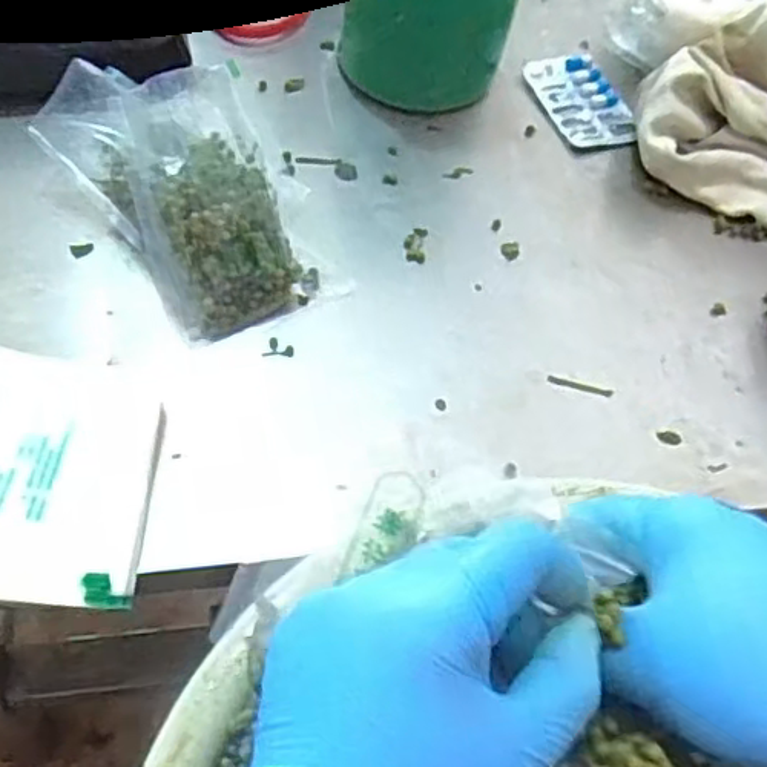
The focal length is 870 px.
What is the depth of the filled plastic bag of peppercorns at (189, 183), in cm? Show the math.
Edges: (79, 59), (276, 317)
True span ≈ 17.4 cm
Apparent span = √((276 − 79)² + (317 − 59)²) = 325 px
Depth = focal length × true span / apparent span = 870 × 17.4 / 325 = 46.6 cm
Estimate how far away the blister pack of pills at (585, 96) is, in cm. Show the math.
Edges: (551, 57), (615, 147)
True span ≈ 7.3 cm
Apparent span = √((615 − 551)² + (147 − 57)²) = 110 px
Depth = focal length × true span / apparent span = 870 × 7.3 / 110 = 57.7 cm
